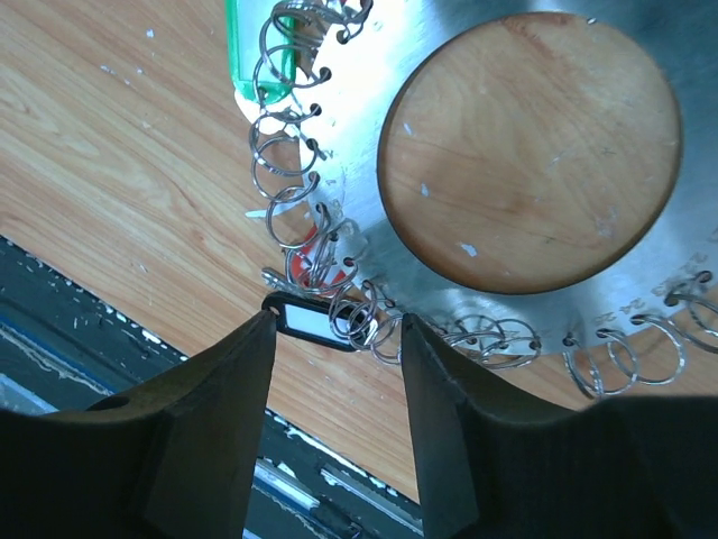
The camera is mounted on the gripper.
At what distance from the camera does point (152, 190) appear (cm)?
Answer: 18.2
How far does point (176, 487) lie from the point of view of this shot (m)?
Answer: 0.068
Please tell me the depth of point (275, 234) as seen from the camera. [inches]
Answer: 6.9
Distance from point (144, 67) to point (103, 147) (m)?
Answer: 0.042
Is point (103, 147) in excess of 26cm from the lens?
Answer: no
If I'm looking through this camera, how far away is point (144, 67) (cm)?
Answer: 15.7
